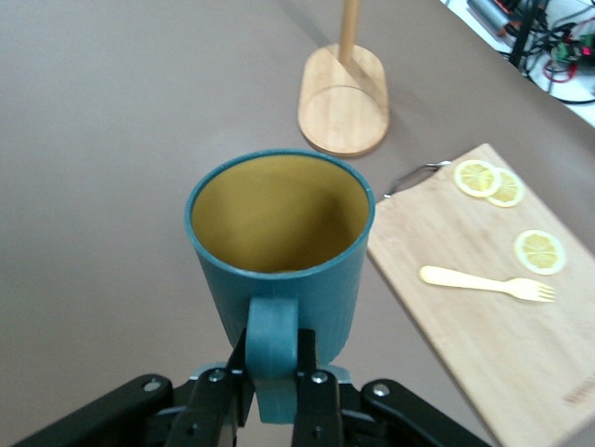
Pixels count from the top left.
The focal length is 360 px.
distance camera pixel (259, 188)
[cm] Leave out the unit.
18.4
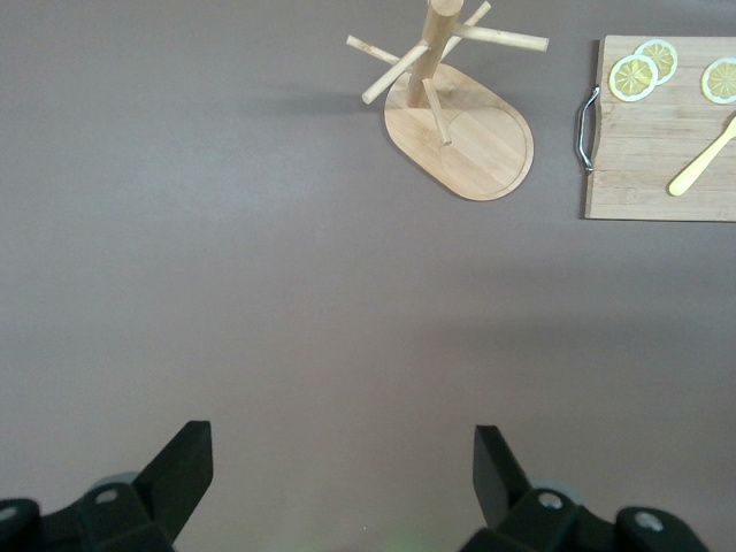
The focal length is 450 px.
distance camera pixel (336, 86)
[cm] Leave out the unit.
60.7
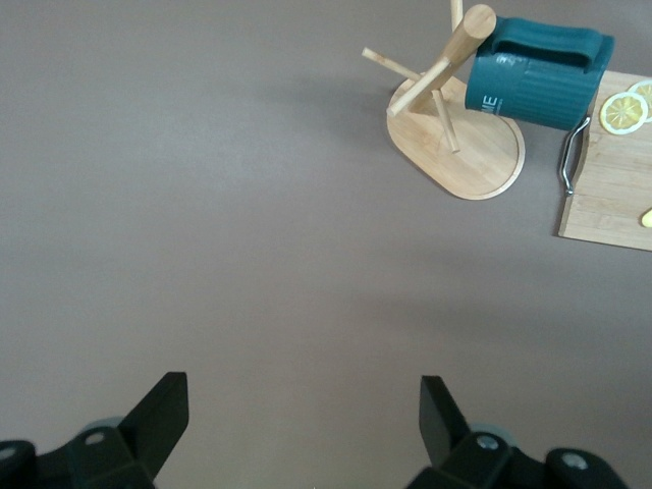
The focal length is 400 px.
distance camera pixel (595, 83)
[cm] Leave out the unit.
30.5
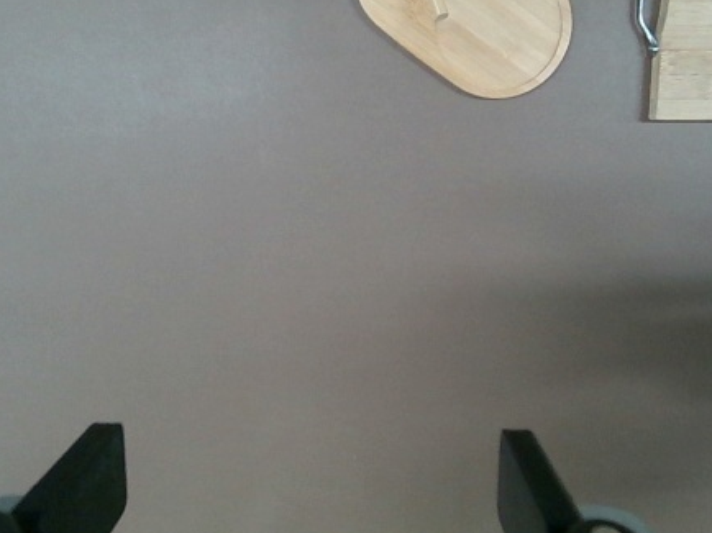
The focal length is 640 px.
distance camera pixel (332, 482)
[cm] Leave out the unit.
69.9
